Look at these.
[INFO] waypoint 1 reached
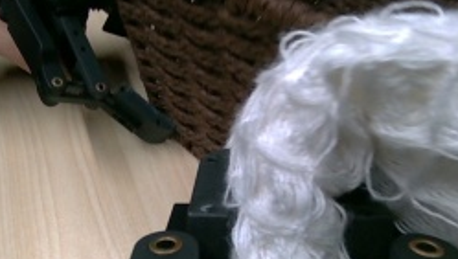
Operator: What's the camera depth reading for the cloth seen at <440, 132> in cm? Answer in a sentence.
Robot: The z-distance from the camera to the cloth seen at <440, 132> is 7.1 cm.
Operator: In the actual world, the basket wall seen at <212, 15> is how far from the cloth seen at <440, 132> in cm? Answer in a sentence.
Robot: The segment joining the basket wall seen at <212, 15> and the cloth seen at <440, 132> has a length of 9.3 cm.
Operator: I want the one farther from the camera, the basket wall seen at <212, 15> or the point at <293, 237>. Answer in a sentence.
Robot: Of the two, the basket wall seen at <212, 15> and the point at <293, 237>, the farther is the basket wall seen at <212, 15>.
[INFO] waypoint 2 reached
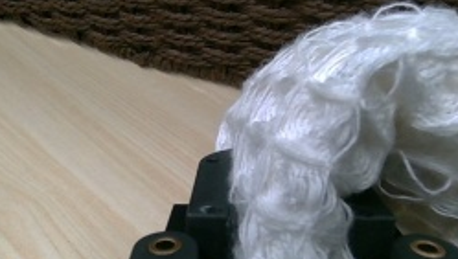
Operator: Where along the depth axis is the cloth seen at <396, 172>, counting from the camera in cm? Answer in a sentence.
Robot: The camera is separated from the cloth seen at <396, 172> by 8.7 cm.
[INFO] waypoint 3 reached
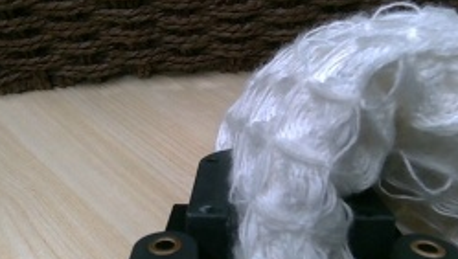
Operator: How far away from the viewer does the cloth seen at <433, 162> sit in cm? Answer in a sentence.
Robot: The distance between the camera and the cloth seen at <433, 162> comes out to 8.2 cm.
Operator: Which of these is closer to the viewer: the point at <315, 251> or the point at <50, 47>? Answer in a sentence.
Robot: Comparing how far the point at <315, 251> and the point at <50, 47> are from the camera, the nearer is the point at <315, 251>.
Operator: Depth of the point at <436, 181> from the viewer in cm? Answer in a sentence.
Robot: The point at <436, 181> appears at a camera distance of 8.3 cm.
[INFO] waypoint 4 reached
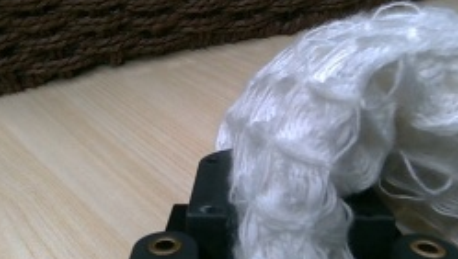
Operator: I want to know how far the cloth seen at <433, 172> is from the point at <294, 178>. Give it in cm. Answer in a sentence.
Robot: As the crow flies, the cloth seen at <433, 172> to the point at <294, 178> is 3.2 cm.
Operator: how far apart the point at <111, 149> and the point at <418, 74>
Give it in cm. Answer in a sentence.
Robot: The distance separating the point at <111, 149> and the point at <418, 74> is roughly 14.4 cm.
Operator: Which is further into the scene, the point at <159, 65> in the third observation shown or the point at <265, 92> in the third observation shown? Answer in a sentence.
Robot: Comparing the point at <159, 65> in the third observation shown with the point at <265, 92> in the third observation shown, the object at greater depth is the point at <159, 65> in the third observation shown.
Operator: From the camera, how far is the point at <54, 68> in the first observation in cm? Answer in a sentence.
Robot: The range from the camera to the point at <54, 68> in the first observation is 20.8 cm.
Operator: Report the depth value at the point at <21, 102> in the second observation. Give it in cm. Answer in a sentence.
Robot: The distance between the lens and the point at <21, 102> in the second observation is 22.8 cm.
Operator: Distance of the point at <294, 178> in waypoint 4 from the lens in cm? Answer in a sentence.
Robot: The distance from the camera to the point at <294, 178> in waypoint 4 is 7.2 cm.
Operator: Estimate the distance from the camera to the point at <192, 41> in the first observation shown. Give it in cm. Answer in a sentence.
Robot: The estimated depth of the point at <192, 41> in the first observation shown from the camera is 16.6 cm.
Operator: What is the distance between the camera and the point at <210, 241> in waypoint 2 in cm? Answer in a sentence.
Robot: The camera is separated from the point at <210, 241> in waypoint 2 by 7.7 cm.
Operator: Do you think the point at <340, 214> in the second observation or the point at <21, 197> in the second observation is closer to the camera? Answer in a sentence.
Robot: Of the point at <340, 214> in the second observation and the point at <21, 197> in the second observation, nearest the camera position is the point at <340, 214> in the second observation.
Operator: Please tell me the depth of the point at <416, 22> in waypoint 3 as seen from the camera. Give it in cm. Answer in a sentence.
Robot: The camera sees the point at <416, 22> in waypoint 3 at a depth of 8.1 cm.
